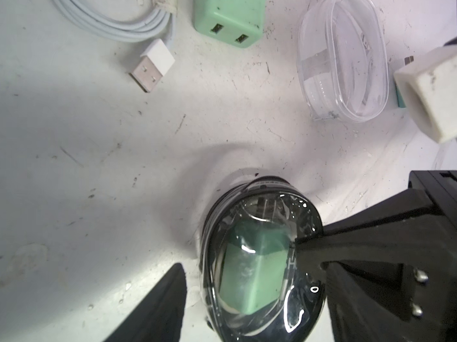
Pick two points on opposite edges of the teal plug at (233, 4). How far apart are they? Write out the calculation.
True size: about 4.4 cm
Endpoints: (194, 3), (265, 5)
Size in pixels = sqrt((265 - 194)^2 + (5 - 3)^2) = 71 px
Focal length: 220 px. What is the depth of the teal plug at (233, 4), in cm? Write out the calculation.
Distance from the camera = focal length * true size / size in pixels = 220 * 4.4 / 71 = 13.6 cm
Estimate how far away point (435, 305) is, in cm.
10.0
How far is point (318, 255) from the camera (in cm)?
12.9
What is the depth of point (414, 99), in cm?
9.2
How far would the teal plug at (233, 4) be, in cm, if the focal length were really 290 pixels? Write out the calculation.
Distance from the camera = focal length * true size / size in pixels = 290 * 4.4 / 71 = 18.0 cm
